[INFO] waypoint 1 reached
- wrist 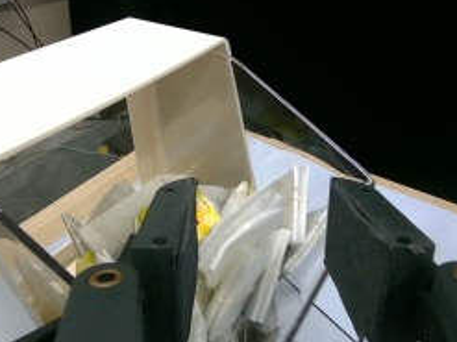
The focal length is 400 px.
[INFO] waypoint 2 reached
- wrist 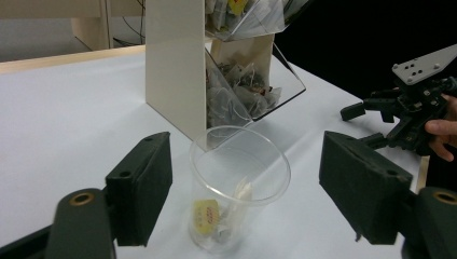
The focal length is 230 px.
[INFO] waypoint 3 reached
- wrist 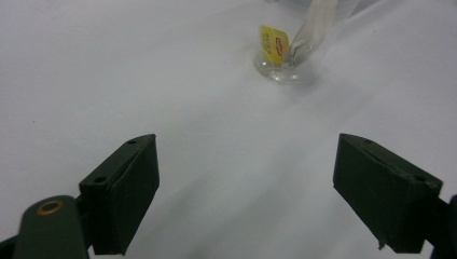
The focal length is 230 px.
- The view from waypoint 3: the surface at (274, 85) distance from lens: 6.8 in
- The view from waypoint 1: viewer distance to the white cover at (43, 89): 5.9 in
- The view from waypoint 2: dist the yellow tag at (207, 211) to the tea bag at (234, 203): 1.2 in
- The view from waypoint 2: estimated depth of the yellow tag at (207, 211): 6.0 in
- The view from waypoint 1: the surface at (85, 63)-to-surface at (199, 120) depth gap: 2.2 in
